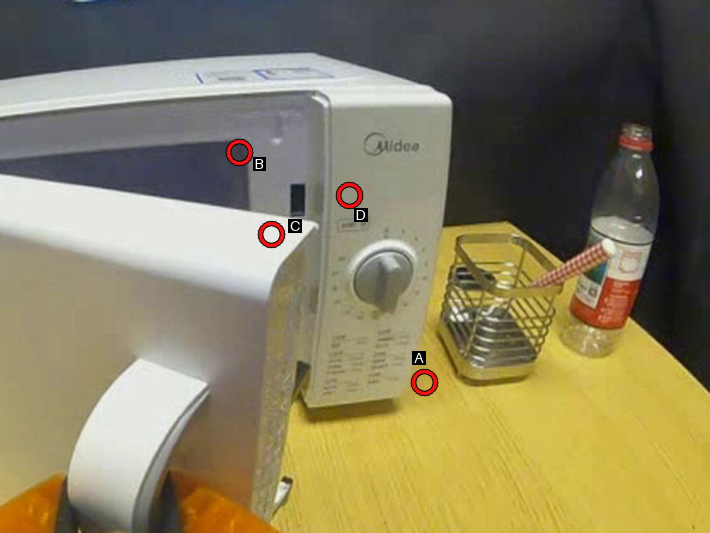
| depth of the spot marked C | 0.126 m |
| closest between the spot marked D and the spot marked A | The spot marked D |
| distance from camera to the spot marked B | 0.311 m |
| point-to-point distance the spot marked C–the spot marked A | 0.337 m |
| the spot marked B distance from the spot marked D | 0.069 m |
